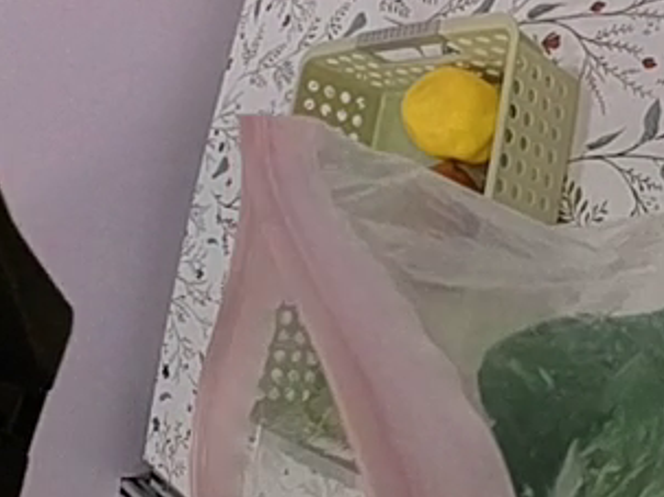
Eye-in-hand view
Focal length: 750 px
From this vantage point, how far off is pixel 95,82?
about 79.8 centimetres

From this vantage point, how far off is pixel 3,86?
about 73.4 centimetres

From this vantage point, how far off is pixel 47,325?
about 14.6 centimetres

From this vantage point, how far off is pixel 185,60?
about 85.8 centimetres

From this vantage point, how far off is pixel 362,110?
about 59.7 centimetres

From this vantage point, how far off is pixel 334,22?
about 68.5 centimetres

